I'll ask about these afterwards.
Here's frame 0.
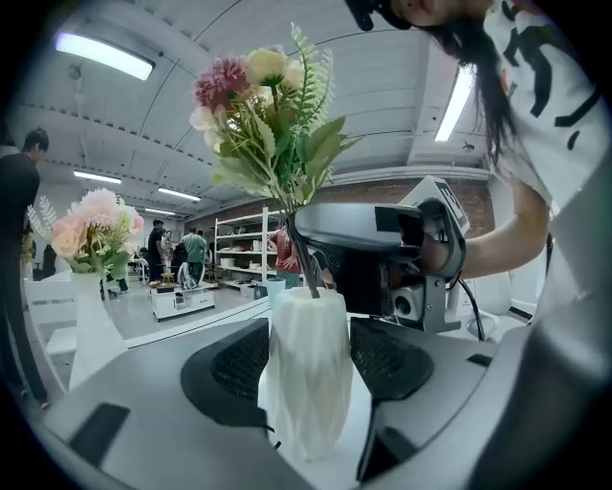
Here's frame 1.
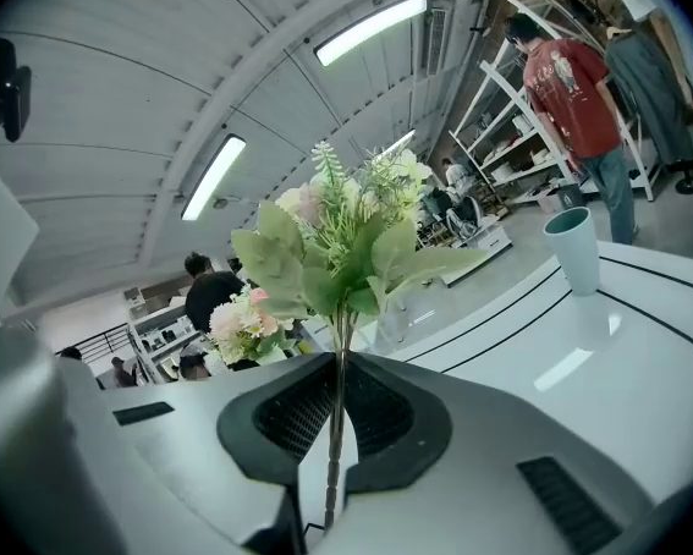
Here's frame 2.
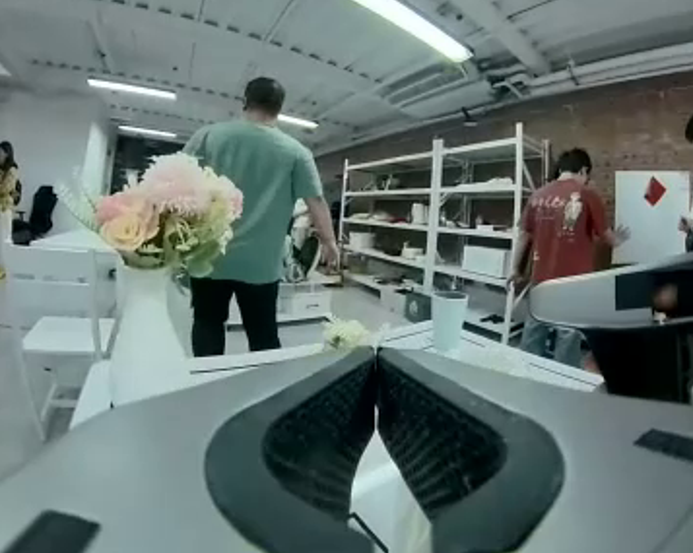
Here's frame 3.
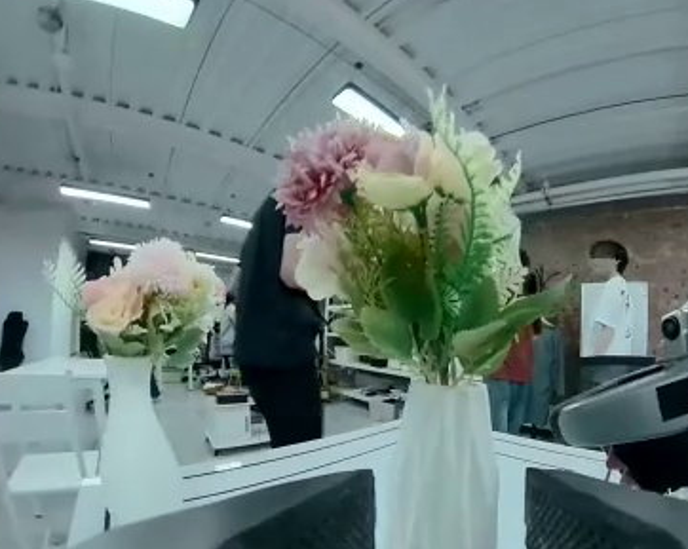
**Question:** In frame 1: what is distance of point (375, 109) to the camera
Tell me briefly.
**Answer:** 8.1 feet.

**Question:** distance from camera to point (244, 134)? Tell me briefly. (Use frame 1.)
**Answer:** 5.3 feet or so.

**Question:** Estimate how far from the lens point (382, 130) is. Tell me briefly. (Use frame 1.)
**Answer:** Depth: 10.6 feet.

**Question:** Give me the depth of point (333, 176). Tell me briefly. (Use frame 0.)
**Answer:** Maybe 9.2 feet.

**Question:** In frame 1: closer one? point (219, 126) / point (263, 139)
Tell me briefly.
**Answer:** Point (219, 126) is the nearer one.

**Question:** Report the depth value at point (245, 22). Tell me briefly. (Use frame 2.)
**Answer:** Approximately 7.1 feet.

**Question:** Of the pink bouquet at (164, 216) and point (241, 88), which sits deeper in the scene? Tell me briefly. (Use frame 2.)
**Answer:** Point (241, 88) sits farther back.

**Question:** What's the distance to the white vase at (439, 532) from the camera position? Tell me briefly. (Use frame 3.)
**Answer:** I'd estimate 0.3 feet.

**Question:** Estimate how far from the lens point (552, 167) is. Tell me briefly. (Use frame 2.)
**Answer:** Maybe 7.7 feet.

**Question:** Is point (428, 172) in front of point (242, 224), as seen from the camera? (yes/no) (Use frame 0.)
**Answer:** Yes

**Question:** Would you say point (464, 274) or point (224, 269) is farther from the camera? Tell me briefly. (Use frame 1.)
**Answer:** I'd go with point (224, 269).

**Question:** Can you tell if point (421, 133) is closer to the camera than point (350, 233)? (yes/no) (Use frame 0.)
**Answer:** No

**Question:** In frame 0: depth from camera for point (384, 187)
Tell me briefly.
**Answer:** About 8.8 feet from the camera.

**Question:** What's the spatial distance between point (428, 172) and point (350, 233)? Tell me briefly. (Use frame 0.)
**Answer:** Just about 11.0 feet.

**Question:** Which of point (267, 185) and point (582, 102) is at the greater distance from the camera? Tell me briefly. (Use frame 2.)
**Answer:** The more distant is point (582, 102).

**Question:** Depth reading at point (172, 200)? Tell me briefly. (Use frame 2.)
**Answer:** Point (172, 200) sits about 0.8 feet away.

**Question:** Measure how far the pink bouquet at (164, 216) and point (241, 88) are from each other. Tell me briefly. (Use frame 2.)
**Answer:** It's about 15.4 feet.

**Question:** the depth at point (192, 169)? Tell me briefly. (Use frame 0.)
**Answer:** The depth is 8.6 feet.

